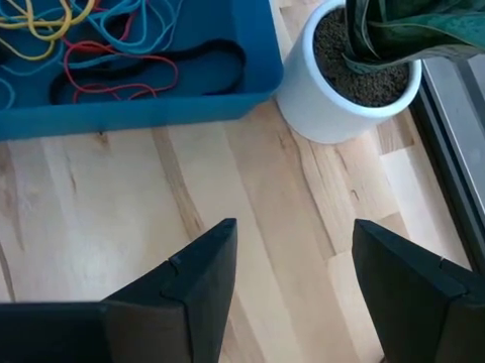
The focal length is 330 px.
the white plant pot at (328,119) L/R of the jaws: Right
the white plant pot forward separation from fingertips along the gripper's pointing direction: 15.0 centimetres
